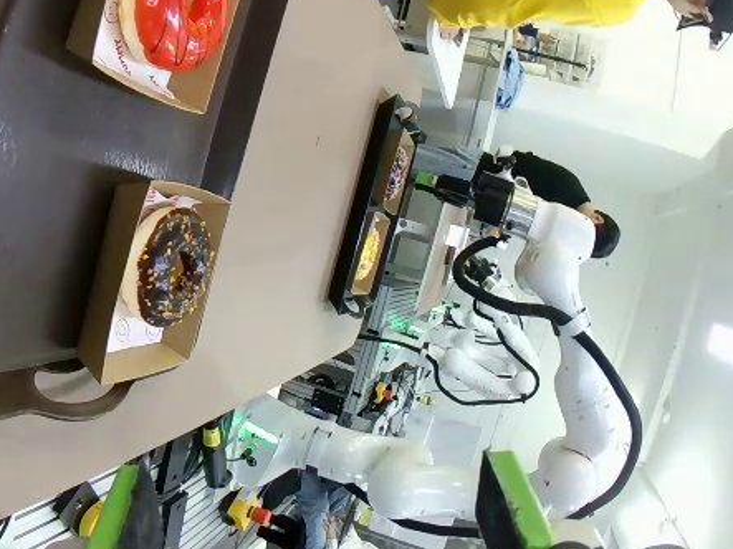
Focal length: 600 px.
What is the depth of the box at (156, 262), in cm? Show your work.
Real size ≈ 15.1 cm
Edges: (129, 380), (176, 183)
Size in pixels = √((176 - 129)² + (380 - 183)²) = 203 px
Distance from the camera = focal length · real size / size in pixels = 600 · 15.1 / 203 = 44.6 cm
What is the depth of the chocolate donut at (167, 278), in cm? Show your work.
Real size ≈ 8.9 cm
Edges: (155, 324), (183, 208)
Size in pixels = √((183 - 155)² + (324 - 208)²) = 119 px
Distance from the camera = focal length · real size / size in pixels = 600 · 8.9 / 119 = 44.9 cm
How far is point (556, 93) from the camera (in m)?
4.28
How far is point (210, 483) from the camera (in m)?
1.06
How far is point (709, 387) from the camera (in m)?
3.10
